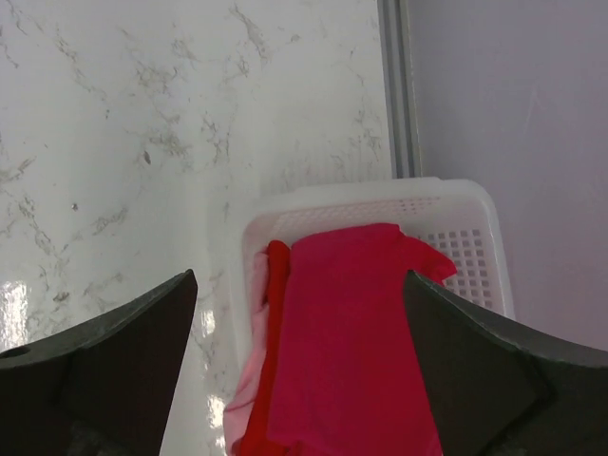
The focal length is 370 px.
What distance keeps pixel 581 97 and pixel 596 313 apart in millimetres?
184

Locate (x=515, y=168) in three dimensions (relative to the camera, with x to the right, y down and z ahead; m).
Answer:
(0.219, -0.062, 0.379)

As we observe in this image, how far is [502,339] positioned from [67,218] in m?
0.371

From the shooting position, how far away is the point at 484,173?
1.371 ft

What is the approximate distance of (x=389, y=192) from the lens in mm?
329

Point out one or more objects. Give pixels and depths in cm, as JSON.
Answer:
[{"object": "white plastic basket", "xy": [456, 204], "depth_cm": 37.3}, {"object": "crimson-pink t-shirt", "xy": [351, 342], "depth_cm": 31.0}]

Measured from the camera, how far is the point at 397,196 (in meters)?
0.334

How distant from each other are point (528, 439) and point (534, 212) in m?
0.350

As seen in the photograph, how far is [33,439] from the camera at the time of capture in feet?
0.210

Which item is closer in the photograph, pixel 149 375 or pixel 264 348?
pixel 149 375

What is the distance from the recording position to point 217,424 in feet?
1.204

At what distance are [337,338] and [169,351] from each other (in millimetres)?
203

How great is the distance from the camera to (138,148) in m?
0.366

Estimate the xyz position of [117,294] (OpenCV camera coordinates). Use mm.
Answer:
(-175, 62, 349)

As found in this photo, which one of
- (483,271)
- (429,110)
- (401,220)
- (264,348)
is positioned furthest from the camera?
(429,110)

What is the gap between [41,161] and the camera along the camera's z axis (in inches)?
13.34

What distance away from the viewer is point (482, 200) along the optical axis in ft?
1.183

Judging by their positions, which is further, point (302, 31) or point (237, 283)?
point (302, 31)
